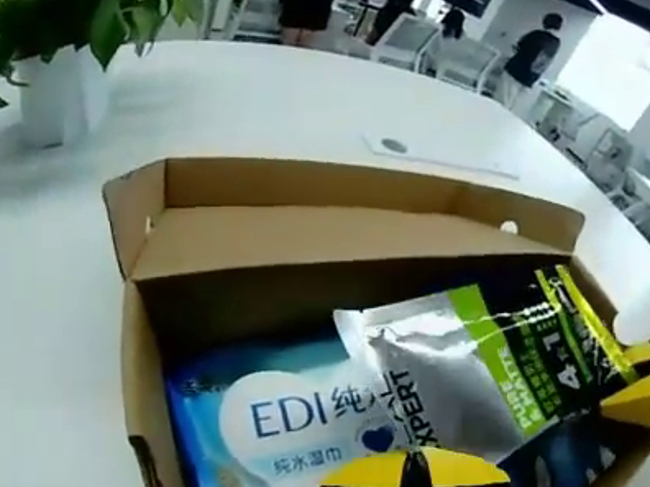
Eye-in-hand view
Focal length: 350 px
What is the distance between the camera and pixel (338, 31) in centimeters?
around 257cm
What is the distance between the camera and pixel (353, 204) in centimeters?
around 32cm
What is the distance between the camera and pixel (599, 35) in centimeters?
around 360cm
